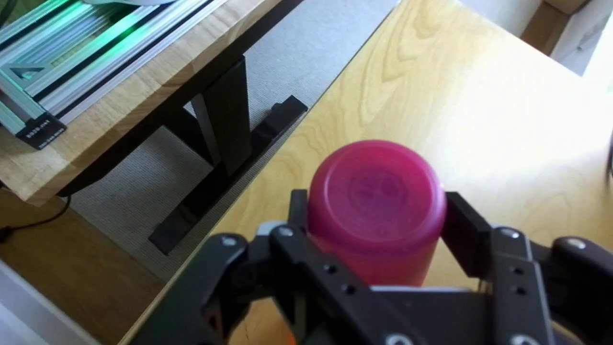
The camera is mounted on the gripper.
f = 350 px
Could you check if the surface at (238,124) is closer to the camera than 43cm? no
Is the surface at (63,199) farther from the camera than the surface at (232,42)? yes
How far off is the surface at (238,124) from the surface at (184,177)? 46.6cm
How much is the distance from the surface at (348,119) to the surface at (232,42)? 22.1cm
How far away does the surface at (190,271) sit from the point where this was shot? 9.9cm
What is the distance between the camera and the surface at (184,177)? 115.5cm
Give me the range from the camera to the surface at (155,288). 105.8cm
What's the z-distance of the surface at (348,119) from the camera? 41.6cm
